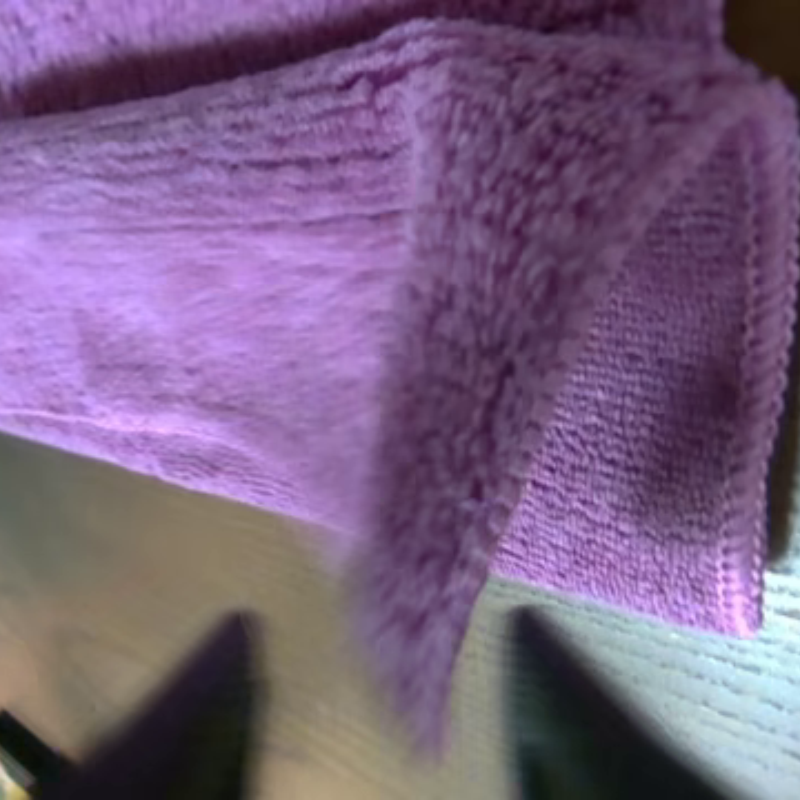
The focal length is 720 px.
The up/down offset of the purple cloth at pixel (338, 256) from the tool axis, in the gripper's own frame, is 4 cm up.
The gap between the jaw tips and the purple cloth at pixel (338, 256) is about 6 cm.
